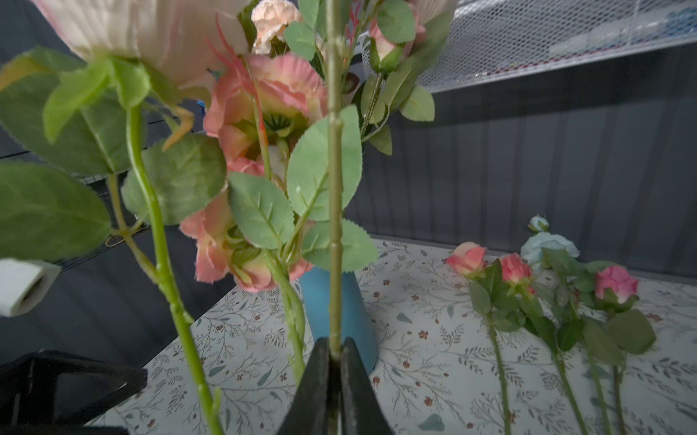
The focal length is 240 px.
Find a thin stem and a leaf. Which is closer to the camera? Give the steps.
Thin stem: pixel (492, 331), depth ≈ 39.8 cm
Leaf: pixel (54, 215), depth ≈ 8.1 cm
Compare the depths: 8.1 < 39.8
Answer: leaf
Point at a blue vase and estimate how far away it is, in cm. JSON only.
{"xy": [357, 325], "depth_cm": 35.0}
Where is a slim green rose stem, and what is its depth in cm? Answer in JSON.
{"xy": [182, 319], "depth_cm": 10.2}
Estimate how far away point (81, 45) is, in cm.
8.3
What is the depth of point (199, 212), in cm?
11.7
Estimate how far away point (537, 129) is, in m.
0.438
